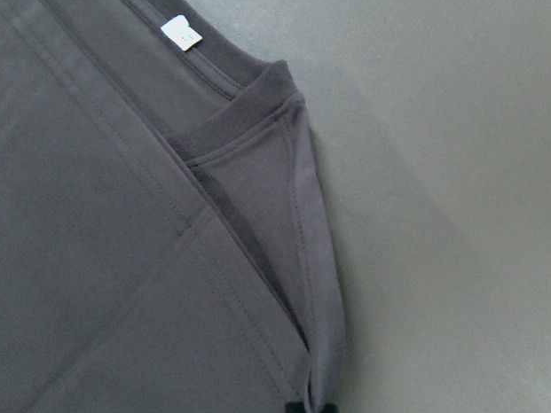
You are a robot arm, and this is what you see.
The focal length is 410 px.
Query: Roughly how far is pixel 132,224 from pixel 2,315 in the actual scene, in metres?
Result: Around 0.083 metres
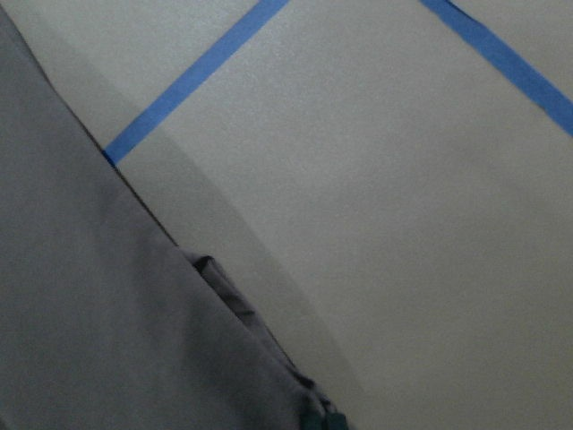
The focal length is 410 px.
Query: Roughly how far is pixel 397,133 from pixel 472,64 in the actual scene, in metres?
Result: Around 0.041 metres
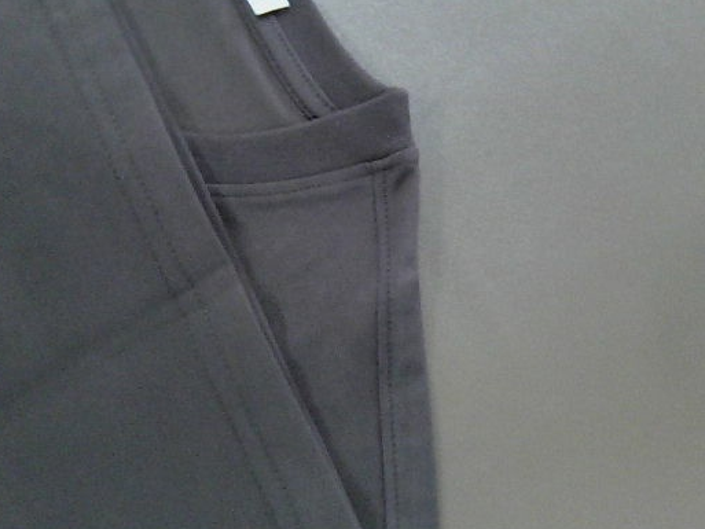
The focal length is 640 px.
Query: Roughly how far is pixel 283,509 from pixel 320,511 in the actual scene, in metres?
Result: Around 0.011 metres
